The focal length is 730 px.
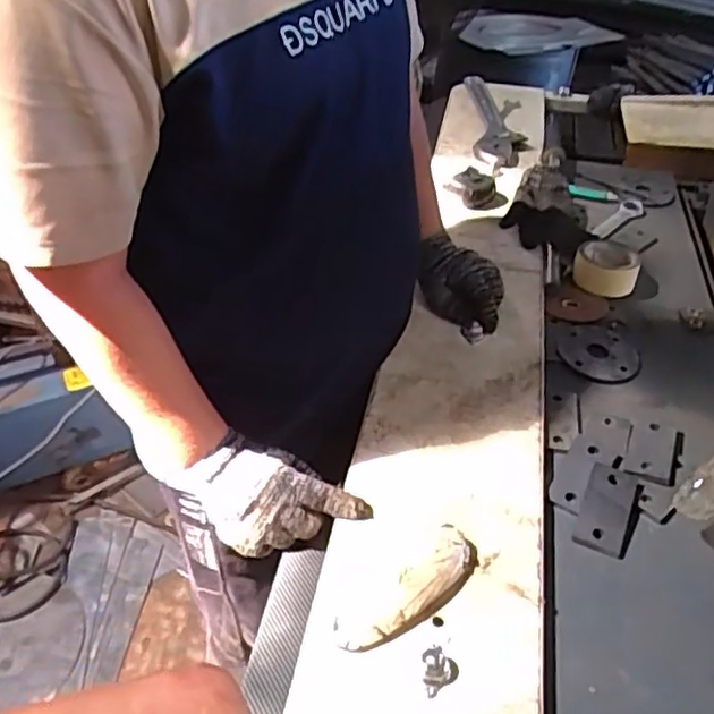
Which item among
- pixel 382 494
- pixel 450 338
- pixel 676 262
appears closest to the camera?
pixel 382 494

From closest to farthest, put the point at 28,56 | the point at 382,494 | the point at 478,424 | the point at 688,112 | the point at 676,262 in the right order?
the point at 28,56, the point at 382,494, the point at 478,424, the point at 676,262, the point at 688,112

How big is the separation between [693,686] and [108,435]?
153.6cm

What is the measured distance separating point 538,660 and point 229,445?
363 millimetres

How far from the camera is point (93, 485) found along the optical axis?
6.185 ft

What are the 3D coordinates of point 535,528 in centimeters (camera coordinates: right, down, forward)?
(18.2, 17.5, 73.8)

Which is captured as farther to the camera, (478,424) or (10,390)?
(10,390)

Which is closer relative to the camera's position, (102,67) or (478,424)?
(102,67)

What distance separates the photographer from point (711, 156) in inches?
55.85

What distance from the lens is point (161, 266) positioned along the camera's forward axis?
69.2 cm

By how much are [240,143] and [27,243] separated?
0.640 feet

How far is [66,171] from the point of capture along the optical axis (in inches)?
23.07

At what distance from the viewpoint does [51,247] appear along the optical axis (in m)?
0.602

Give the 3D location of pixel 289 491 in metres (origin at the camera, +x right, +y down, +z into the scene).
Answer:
(-0.068, 0.136, 0.744)

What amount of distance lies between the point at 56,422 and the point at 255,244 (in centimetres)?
133.3

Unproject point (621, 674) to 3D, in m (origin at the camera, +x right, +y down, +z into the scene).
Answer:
(0.237, 0.284, 0.648)

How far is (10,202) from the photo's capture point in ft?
1.976

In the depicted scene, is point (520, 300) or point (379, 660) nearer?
point (379, 660)

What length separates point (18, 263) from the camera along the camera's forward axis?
2.086 ft

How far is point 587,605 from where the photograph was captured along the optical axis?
69.9 centimetres

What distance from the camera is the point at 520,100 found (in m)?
1.641

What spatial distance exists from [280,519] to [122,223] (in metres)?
0.327

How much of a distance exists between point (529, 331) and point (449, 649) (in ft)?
1.581
